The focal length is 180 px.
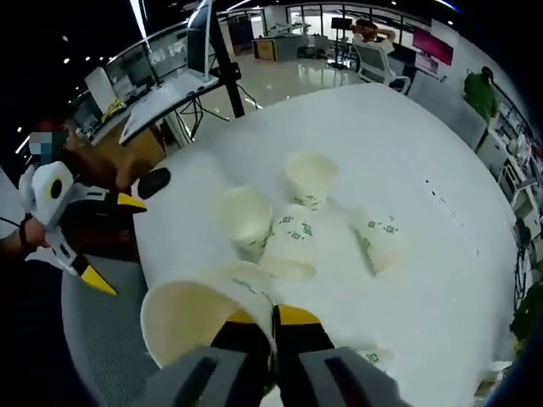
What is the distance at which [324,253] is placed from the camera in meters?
0.254

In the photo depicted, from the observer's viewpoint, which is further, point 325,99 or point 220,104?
point 220,104

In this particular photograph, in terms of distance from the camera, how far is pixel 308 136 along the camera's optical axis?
387 millimetres

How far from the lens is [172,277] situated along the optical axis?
256 mm

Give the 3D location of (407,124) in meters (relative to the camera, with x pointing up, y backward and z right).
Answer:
(0.316, -0.412, 0.459)

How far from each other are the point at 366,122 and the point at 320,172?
1.140ft

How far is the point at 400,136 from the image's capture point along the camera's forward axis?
379 millimetres

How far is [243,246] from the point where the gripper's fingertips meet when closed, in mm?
106

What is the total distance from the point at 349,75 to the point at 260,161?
3791mm

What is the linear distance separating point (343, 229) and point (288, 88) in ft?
8.714

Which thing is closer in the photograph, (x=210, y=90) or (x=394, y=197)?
(x=394, y=197)

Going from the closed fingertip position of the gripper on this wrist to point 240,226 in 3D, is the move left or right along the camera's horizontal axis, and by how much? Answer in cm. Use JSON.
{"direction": "left", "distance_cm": 4.8}

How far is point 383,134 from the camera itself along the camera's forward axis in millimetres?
381

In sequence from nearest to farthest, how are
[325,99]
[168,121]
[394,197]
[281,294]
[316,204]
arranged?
[281,294] < [316,204] < [394,197] < [325,99] < [168,121]

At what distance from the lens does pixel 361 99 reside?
490 mm

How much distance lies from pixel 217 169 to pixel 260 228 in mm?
227

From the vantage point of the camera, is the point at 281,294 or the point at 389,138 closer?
the point at 281,294

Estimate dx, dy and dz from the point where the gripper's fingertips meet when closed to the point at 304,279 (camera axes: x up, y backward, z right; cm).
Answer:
(-3.4, -11.2, 3.3)

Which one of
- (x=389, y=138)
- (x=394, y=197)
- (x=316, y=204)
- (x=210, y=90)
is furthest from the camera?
(x=389, y=138)

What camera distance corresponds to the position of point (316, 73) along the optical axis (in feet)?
8.152

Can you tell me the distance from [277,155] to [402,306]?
372mm

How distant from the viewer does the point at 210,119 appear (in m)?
1.821

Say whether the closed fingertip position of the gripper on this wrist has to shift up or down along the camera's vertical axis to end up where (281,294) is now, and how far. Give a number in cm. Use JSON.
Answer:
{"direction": "down", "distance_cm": 5.4}

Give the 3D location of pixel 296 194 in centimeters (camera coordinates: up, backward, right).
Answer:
(3.1, -24.7, 3.3)

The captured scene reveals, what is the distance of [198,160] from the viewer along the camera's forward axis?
15.17 inches

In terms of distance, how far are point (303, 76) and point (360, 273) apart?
11.075 feet

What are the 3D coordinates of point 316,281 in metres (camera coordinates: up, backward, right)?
(-0.092, -0.237, 0.062)
